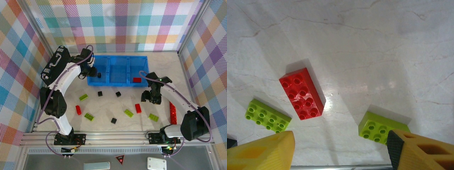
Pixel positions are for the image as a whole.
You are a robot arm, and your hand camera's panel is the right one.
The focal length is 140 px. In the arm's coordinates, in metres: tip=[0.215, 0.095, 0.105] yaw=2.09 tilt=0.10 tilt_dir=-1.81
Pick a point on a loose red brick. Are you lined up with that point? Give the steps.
Loose red brick: at (301, 93)
Spot straight below the gripper: (346, 84)
Gap right in the picture ≈ -0.053 m
Gap up in the picture ≈ -0.006 m
Picture right, in the arm's axes = (cos(yaw), sin(yaw)) = (cos(2.09), sin(2.09)) = (-0.496, 0.868)
Picture up, in the arm's axes = (-sin(yaw), cos(yaw)) = (-0.868, -0.496)
Move = gap right · picture right + gap up · picture up = -0.053 · (-0.496, 0.868) + (-0.006) · (-0.868, -0.496) = (0.031, -0.043) m
Target = tip + move = (0.215, 0.095) + (0.031, -0.043) = (0.246, 0.052) m
Distance to move = √(0.031² + (-0.043)²) = 0.053 m
Lined up (within 0.02 m)? 0.053 ≥ 0.02, so no
